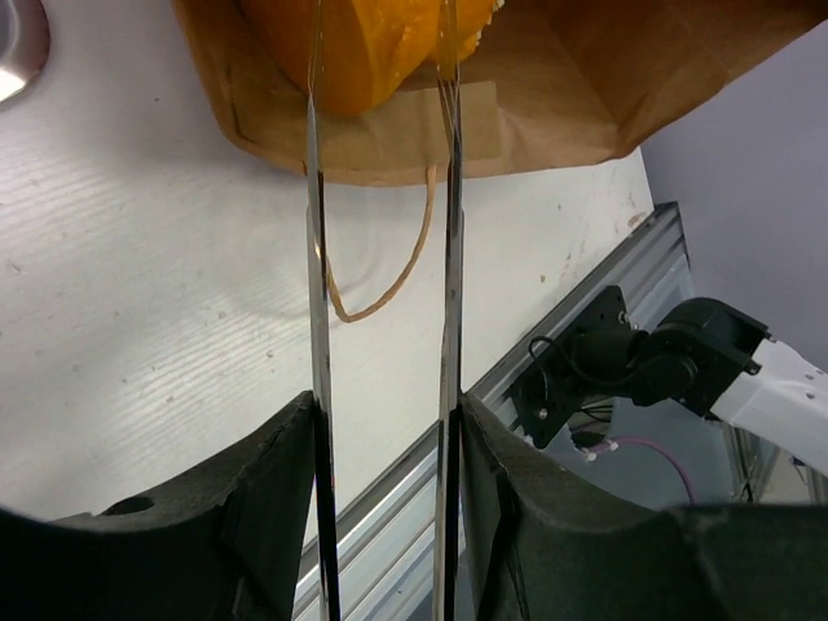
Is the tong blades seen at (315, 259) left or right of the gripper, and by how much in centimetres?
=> 5.5 centimeters to the left
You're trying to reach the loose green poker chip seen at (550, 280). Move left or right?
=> No loose green poker chip visible
